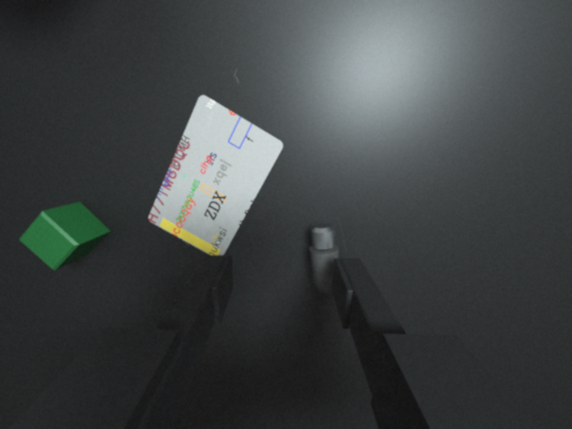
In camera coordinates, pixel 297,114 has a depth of 135 mm.
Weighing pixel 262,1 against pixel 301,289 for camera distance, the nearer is pixel 262,1.
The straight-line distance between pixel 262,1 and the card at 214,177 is 93 mm.
